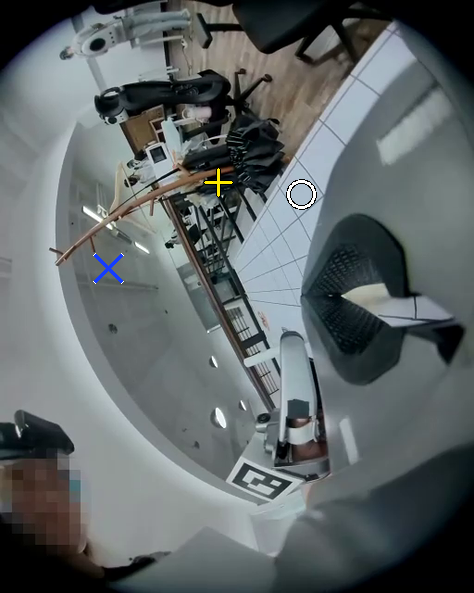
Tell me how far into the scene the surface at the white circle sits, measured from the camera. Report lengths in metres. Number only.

0.181

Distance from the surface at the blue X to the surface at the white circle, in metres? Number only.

4.655

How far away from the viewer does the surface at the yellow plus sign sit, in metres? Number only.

0.596

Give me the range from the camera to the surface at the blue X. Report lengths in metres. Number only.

3.083

